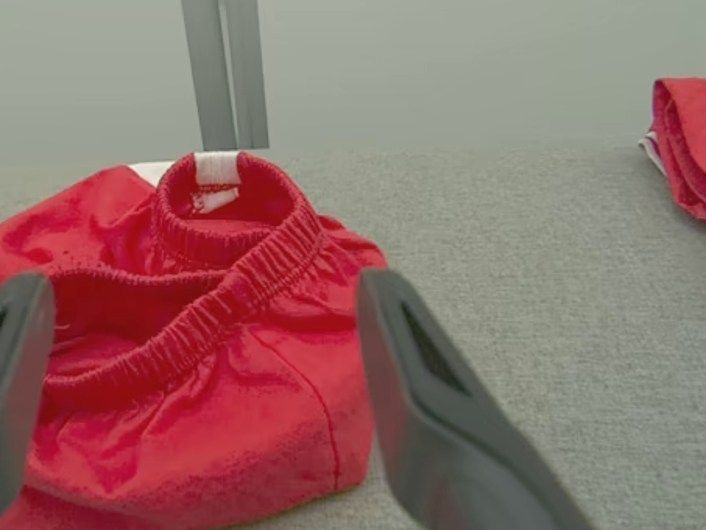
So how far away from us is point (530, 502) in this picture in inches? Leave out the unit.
3.0
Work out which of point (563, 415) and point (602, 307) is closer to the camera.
point (563, 415)
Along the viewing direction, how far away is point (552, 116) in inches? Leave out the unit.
32.6
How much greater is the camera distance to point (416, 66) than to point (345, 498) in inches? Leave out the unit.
21.4
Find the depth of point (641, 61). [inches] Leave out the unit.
31.4
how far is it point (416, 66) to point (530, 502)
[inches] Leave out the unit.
29.8
